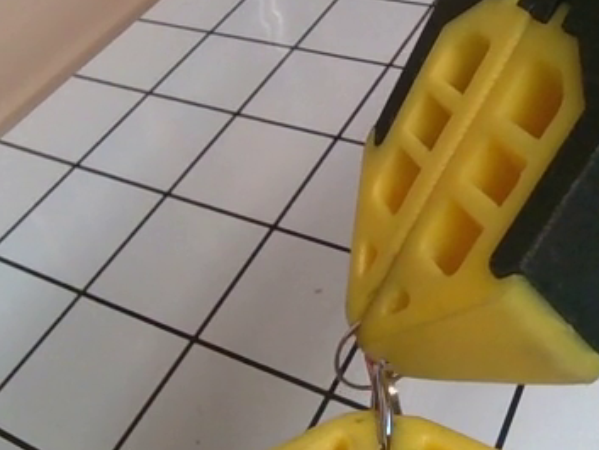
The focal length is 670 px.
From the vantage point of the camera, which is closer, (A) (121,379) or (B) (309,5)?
(A) (121,379)

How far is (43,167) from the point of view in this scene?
23.34 inches

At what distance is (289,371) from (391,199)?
0.31m

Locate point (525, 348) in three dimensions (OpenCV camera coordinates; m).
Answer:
(0.035, 0.019, 0.101)

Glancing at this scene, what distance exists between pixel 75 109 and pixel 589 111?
2.021 feet

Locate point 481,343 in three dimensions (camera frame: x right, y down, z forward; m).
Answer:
(0.029, 0.019, 0.105)

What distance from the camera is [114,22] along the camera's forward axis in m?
0.77

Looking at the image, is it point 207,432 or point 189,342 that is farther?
point 189,342

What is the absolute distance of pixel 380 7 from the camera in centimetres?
65.5

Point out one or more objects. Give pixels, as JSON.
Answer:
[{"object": "keyring", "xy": [386, 411]}]

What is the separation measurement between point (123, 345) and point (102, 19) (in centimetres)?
43.7

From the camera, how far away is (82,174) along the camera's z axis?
1.894 feet

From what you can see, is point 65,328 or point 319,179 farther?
point 319,179

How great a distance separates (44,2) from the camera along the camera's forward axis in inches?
27.01

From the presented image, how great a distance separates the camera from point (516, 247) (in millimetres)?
89

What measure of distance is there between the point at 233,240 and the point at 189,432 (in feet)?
0.47

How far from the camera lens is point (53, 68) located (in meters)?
0.72

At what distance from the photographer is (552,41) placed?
0.305 feet
